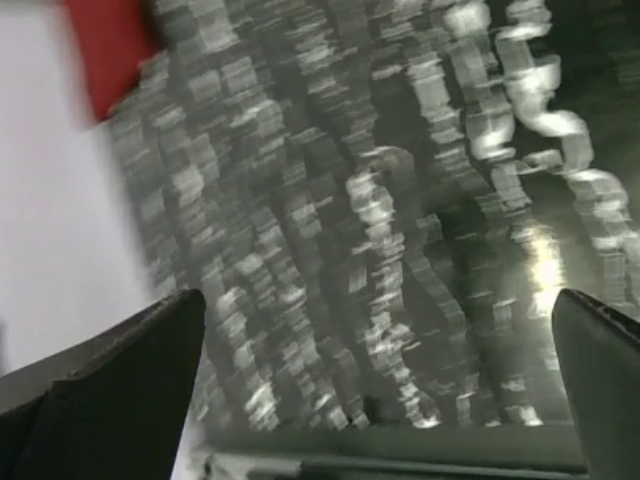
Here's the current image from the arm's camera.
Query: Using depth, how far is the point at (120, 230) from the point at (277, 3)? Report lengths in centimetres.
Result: 53.2 centimetres
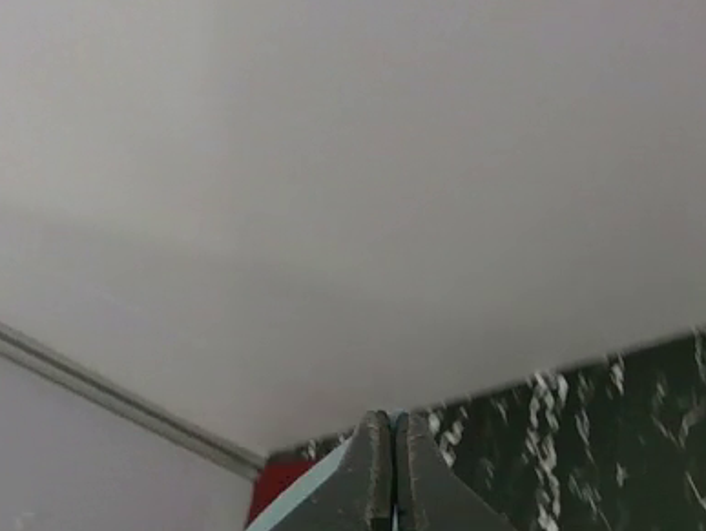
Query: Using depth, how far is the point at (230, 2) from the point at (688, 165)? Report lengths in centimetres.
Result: 32.9 centimetres
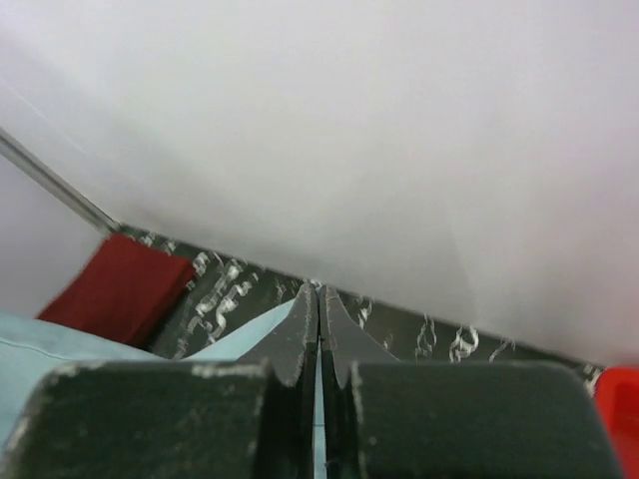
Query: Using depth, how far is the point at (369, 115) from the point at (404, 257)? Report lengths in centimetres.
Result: 18.4 centimetres
